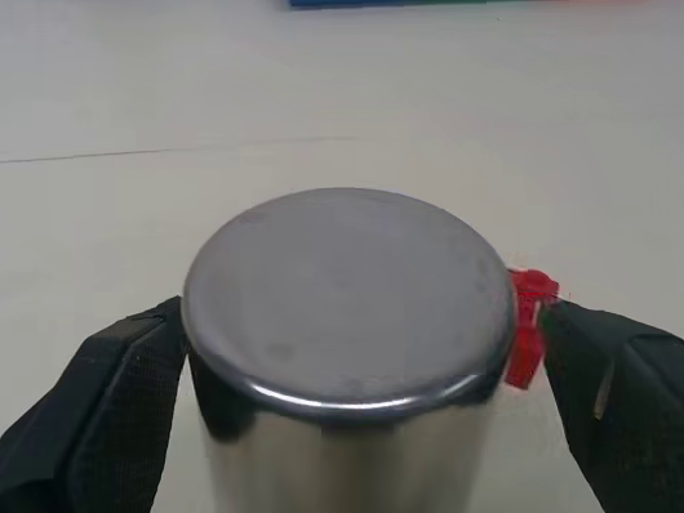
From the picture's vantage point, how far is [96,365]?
0.065m

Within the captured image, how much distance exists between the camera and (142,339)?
71 millimetres

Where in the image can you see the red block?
[527,329]

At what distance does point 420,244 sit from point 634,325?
34 millimetres

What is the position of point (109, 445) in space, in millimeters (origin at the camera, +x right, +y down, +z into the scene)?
(-29, 24, 61)

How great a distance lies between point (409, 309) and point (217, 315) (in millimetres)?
26

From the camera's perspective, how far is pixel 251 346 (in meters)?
0.066

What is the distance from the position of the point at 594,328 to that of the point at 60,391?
76 millimetres

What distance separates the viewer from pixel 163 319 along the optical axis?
7.8cm

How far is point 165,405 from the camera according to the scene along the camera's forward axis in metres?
0.076

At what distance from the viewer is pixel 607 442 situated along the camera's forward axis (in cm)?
7.3

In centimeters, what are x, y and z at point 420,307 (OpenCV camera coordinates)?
(1.1, 0.7, 7.0)

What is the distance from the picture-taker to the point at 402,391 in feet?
0.196

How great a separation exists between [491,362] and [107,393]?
1.93 inches

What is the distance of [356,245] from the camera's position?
79 mm
